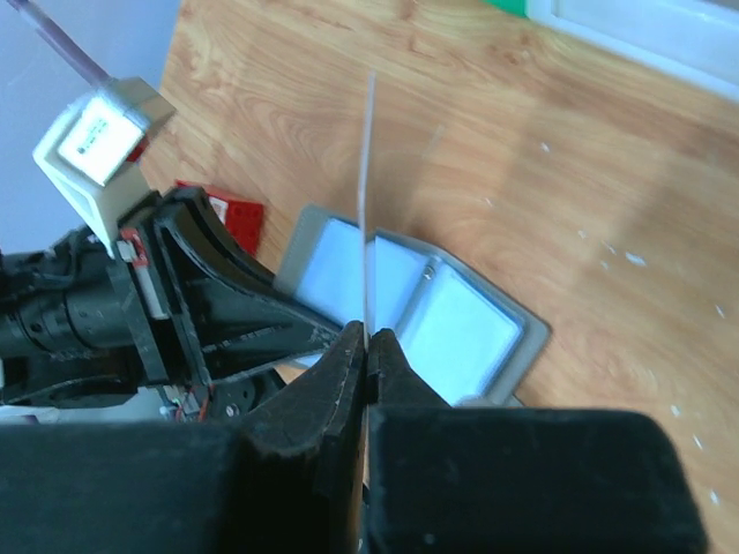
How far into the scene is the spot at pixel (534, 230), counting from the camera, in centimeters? 24.6 centimeters
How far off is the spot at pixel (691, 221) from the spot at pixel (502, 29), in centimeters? 13.9 centimeters
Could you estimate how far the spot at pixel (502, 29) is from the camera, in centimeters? 25.9 centimeters
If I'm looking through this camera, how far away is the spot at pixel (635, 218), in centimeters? 21.3 centimeters
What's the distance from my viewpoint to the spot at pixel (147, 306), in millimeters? 246 millimeters
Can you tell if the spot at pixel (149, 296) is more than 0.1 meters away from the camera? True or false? True
